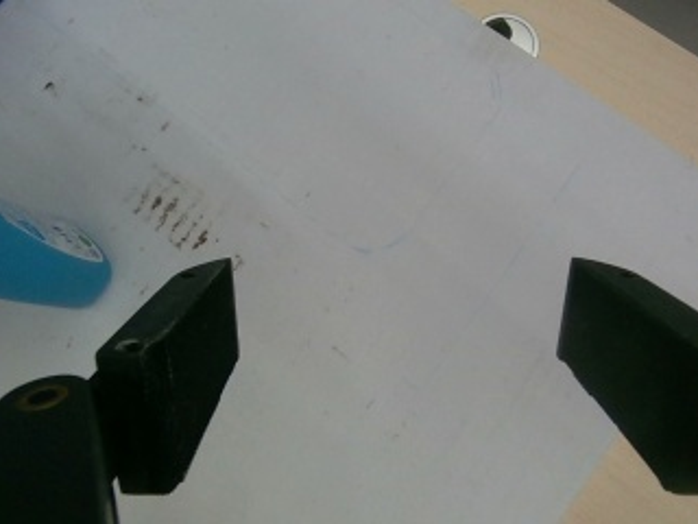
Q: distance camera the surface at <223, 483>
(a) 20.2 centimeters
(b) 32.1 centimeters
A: (b) 32.1 centimeters
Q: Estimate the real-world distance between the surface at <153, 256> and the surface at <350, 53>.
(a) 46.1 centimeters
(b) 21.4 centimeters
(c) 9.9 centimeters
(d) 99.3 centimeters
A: (b) 21.4 centimeters
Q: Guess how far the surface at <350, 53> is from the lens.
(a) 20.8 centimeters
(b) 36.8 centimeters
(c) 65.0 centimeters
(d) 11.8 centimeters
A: (b) 36.8 centimeters
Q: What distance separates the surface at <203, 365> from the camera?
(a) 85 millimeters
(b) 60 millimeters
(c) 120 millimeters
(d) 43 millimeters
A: (a) 85 millimeters
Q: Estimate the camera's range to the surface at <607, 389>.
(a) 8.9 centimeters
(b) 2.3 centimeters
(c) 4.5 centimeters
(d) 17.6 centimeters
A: (a) 8.9 centimeters
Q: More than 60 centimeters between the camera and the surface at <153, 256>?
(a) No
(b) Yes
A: (a) No
